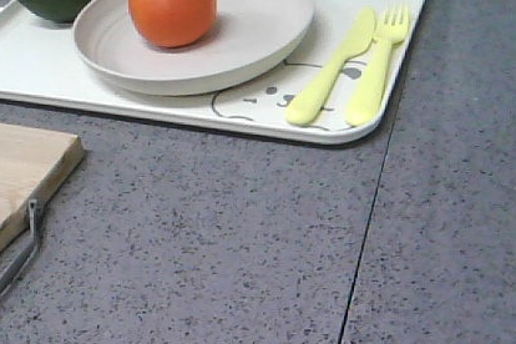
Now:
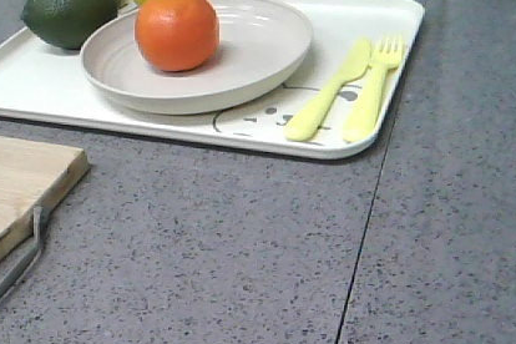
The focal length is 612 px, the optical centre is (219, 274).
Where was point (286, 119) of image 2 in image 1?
[287, 99]
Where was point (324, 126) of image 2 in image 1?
[327, 107]
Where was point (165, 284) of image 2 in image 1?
[164, 281]
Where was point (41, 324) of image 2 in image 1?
[40, 324]
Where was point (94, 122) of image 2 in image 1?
[88, 105]
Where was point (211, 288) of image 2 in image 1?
[211, 285]
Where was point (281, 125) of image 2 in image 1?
[281, 106]
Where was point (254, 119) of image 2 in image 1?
[254, 99]
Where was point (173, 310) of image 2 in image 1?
[173, 309]
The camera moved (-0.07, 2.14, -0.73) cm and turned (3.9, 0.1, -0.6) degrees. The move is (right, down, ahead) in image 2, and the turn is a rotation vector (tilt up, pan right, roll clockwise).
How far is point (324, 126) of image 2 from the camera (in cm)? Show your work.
Same point in image 1: (327, 107)
Lens distortion: small
Without the rotation = (327, 107) rotated by (-3.9, -0.1, 0.6) degrees = (326, 152)
Shift in y = 152 − 126 = 26 px
Pixels from centre = 152 − 274 = -122 px
Depth = (focal length × move down − pixels from centre × move ahead) / shift = (612 × 2.14 − (-122) × (-0.73)) / 26 = (1309.68 − 89.06) / 26 = 1220.62 / 26 = 46.9 cm
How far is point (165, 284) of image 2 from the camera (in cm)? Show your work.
Same point in image 1: (164, 281)
Lens distortion: small
Without the rotation = (164, 281) rotated by (-3.9, -0.1, 0.6) degrees = (162, 322)
Shift in y = 322 − 284 = 38 px
Pixels from centre = 322 − 274 = 48 px
Depth = (focal length × move down − pixels from centre × move ahead) / shift = (612 × 2.14 − 48 × (-0.73)) / 38 = (1309.68 − (-35.04)) / 38 = 1344.72 / 38 = 35.4 cm
